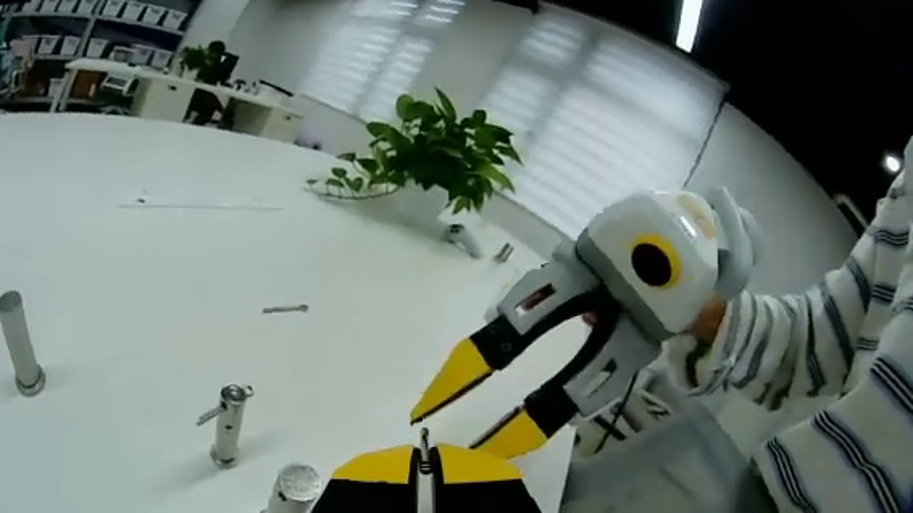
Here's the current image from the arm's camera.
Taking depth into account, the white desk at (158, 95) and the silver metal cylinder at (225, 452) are 285 cm apart.
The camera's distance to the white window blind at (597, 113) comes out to 196 cm.
